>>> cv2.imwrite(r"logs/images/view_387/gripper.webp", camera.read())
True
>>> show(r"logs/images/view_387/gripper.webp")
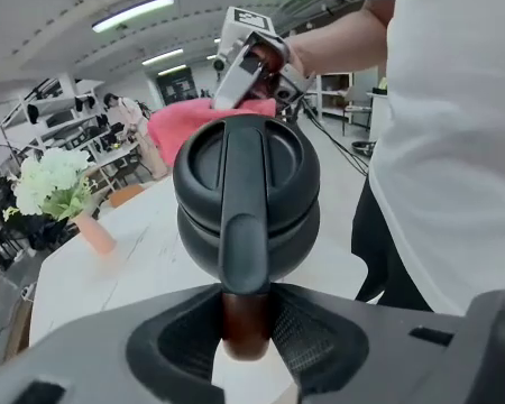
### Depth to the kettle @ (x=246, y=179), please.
0.097 m.

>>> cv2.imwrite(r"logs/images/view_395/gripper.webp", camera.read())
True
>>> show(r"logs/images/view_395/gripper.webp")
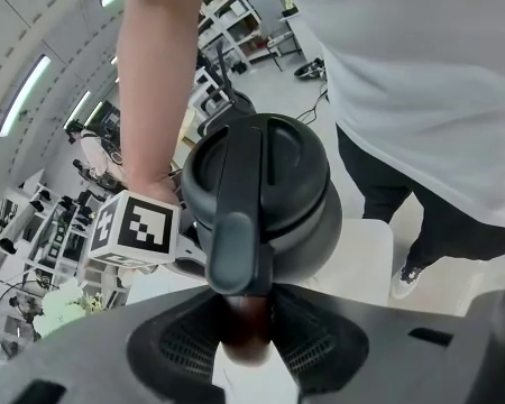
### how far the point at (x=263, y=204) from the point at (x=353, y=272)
0.215 m.

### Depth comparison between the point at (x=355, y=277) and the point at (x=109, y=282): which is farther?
The point at (x=109, y=282).

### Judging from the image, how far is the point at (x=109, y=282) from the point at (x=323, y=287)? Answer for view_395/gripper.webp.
2.848 m.

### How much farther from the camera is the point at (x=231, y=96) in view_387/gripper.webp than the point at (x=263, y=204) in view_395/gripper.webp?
0.068 m.

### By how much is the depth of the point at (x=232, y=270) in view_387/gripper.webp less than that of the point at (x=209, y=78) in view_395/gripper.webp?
1.967 m.

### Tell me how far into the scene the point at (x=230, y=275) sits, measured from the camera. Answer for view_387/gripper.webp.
0.081 m.

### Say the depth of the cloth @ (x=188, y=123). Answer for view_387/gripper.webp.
0.157 m.

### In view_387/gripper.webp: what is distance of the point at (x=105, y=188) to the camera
1.868 m.

